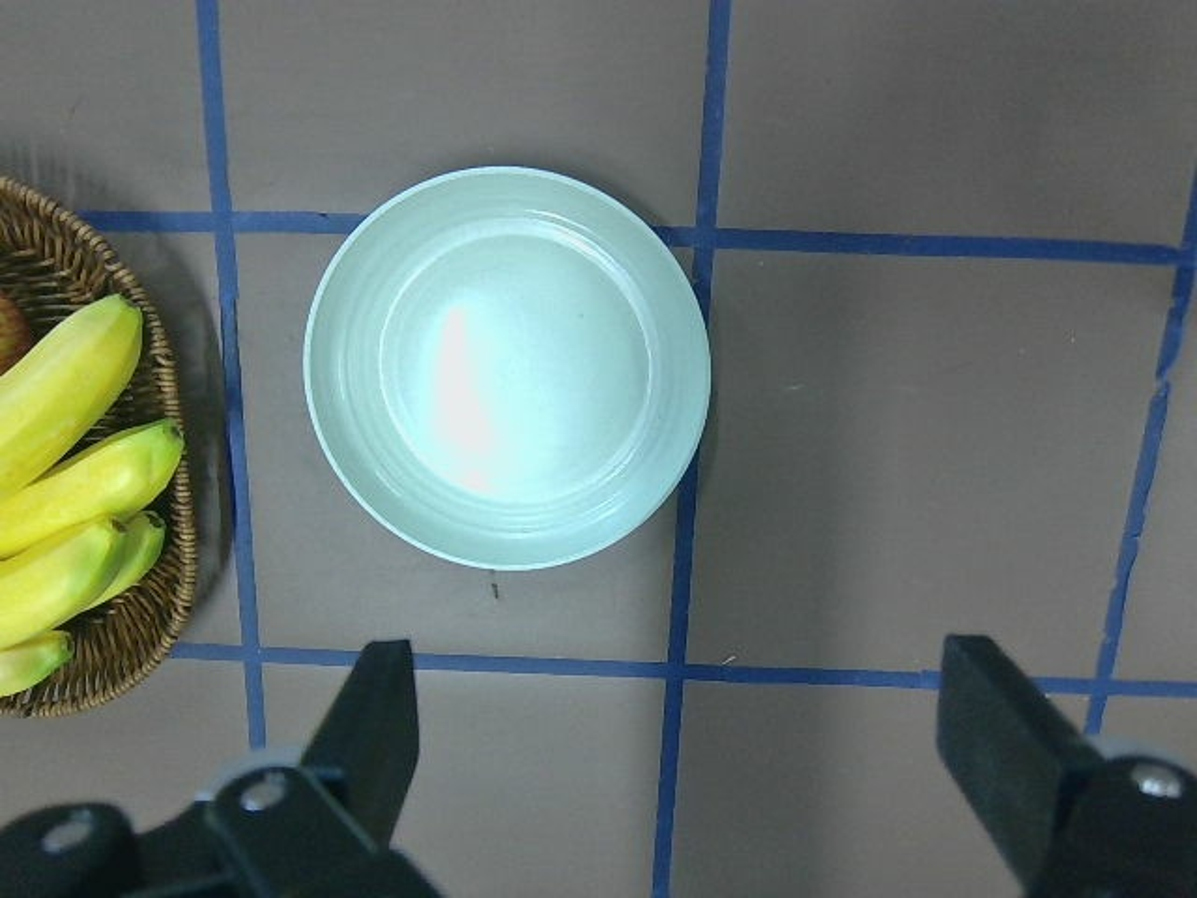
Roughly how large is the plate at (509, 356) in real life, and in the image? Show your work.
Real size ~ 19.8 cm
Edge pixels: (442, 177), (570, 560)
Apparent size = sqrt((570 - 442)**2 + (560 - 177)**2) = 404 px
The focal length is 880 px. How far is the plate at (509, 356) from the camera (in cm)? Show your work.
Distance = focal length * real size / apparent size = 880 * 19.8 / 404 = 43.1 cm
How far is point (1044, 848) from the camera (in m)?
0.081
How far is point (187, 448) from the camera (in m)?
0.466
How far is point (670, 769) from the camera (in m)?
0.512
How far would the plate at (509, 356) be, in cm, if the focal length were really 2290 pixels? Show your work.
Distance = focal length * real size / apparent size = 2290 * 19.8 / 404 = 112.2 cm
